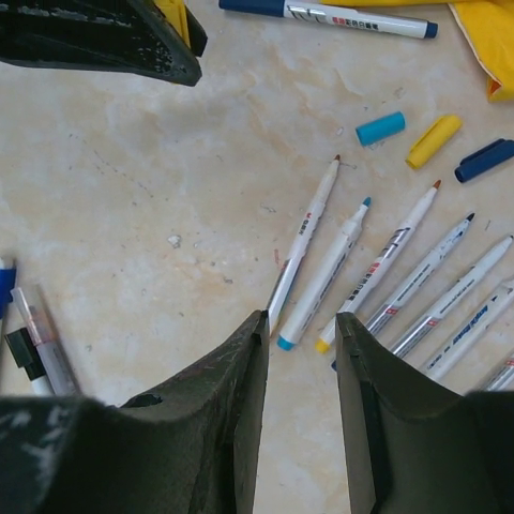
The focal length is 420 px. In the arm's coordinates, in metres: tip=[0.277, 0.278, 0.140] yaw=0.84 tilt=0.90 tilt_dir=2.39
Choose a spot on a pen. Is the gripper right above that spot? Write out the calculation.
Pen: pixel (299, 320)
Spot straight below the gripper: (299, 297)
Gap right in the image ~ 0.000 m
Gap up in the image ~ -0.015 m
Image right, in the arm's axes = (cos(yaw), sin(yaw)) = (cos(0.84), sin(0.84)) = (0.667, 0.745)
Image up, in the arm's axes = (-sin(yaw), cos(yaw)) = (-0.745, 0.667)
Move = gap right * image right + gap up * image up = 0.000 * (0.667, 0.745) + (-0.015) * (-0.745, 0.667) = (0.011, -0.010) m
New position = tip + move = (0.277, 0.278) + (0.011, -0.010) = (0.288, 0.268) m
Length of the move = sqrt(0.011**2 + (-0.010)**2) = 0.015 m
Lined up (within 0.02 m)? 0.015 < 0.02, so yes
